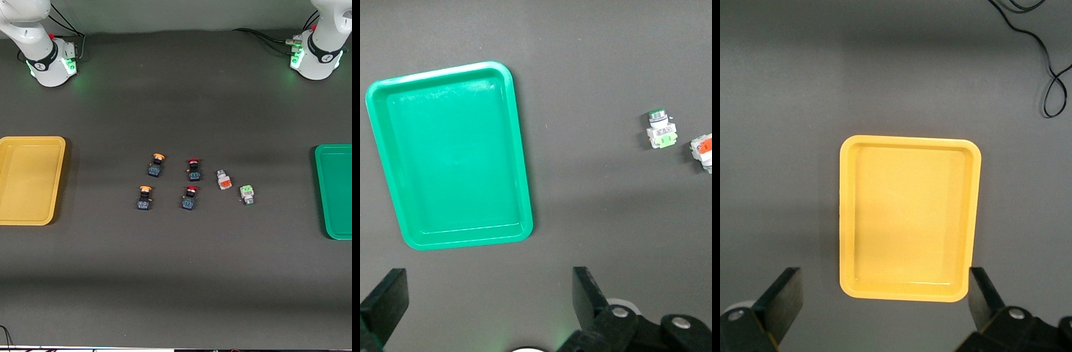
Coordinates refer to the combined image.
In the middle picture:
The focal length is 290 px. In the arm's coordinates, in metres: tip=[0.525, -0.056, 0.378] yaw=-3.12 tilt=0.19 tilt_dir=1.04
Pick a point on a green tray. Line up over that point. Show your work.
Green tray: at (452, 153)
Spot straight below the gripper: (523, 164)
Offset right in the picture ≈ -0.137 m
Offset up in the picture ≈ 0.016 m
Picture right, in the arm's axes = (cos(yaw), sin(yaw)) = (cos(-3.12), sin(-3.12)) = (-1.000, -0.022)
Picture up, in the arm's axes = (-sin(yaw), cos(yaw)) = (0.022, -1.000)
Move = offset right · picture right + offset up · picture up = -0.137 · (-1.000, -0.022) + 0.016 · (0.022, -1.000) = (0.137, -0.013) m
Target = tip + move = (0.525, -0.056) + (0.137, -0.013) = (0.662, -0.069) m
Length of the move = √(0.137² + (-0.013)²) = 0.138 m
Lined up before moving (within 0.02 m)? 0.138 ≥ 0.02, so no
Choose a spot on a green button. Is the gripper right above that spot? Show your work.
Green button: at (660, 131)
Spot straight below the gripper: (523, 164)
Offset right in the picture ≈ 0.234 m
Offset up in the picture ≈ 0.057 m
Picture right, in the arm's axes = (cos(yaw), sin(yaw)) = (cos(-3.12), sin(-3.12)) = (-1.000, -0.022)
Picture up, in the arm's axes = (-sin(yaw), cos(yaw)) = (0.022, -1.000)
Move = offset right · picture right + offset up · picture up = 0.234 · (-1.000, -0.022) + 0.057 · (0.022, -1.000) = (-0.233, -0.062) m
Target = tip + move = (0.525, -0.056) + (-0.233, -0.062) = (0.292, -0.118) m
Length of the move = √((-0.233)² + (-0.062)²) = 0.241 m
Lined up (within 0.02 m)? 0.241 ≥ 0.02, so no
